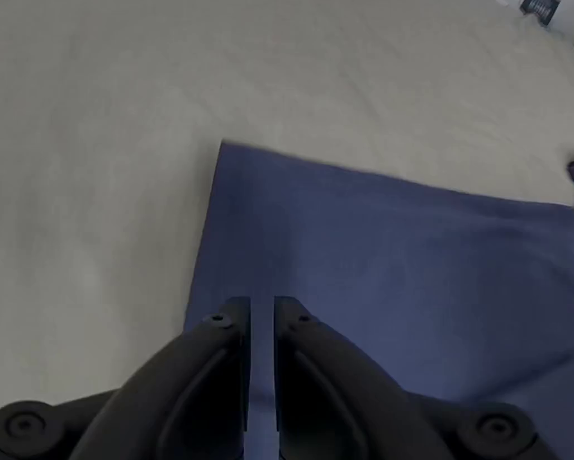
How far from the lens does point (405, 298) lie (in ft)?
0.70

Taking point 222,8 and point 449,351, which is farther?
point 222,8

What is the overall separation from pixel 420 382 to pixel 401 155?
7.07 inches

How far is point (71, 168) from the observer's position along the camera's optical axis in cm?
20.5

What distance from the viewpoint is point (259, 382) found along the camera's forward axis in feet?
0.58

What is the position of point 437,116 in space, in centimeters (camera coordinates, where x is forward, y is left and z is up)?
(28.8, -15.6, 10.9)

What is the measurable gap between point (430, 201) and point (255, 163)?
5.70 inches

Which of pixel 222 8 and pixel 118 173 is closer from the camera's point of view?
pixel 118 173

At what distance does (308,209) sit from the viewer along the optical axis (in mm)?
225

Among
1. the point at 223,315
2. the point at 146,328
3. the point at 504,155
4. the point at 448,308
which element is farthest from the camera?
the point at 504,155

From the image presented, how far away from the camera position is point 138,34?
0.896 feet

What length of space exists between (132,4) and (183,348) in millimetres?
413

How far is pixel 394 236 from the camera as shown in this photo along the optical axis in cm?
22.8

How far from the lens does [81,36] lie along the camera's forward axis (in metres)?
0.26

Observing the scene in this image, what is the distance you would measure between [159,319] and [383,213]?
0.561ft

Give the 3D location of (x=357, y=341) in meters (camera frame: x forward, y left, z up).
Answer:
(0.197, -0.045, -0.072)

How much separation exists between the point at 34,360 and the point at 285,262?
0.594 ft

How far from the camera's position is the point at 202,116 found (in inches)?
9.54

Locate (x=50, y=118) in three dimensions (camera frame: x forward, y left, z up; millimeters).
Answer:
(217, 210, 89)

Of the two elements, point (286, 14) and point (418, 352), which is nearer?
point (418, 352)

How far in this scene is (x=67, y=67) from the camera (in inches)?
9.47

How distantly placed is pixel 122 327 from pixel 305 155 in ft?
0.59

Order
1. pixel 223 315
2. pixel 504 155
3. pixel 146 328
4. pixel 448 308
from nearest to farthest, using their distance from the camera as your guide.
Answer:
pixel 223 315
pixel 146 328
pixel 448 308
pixel 504 155
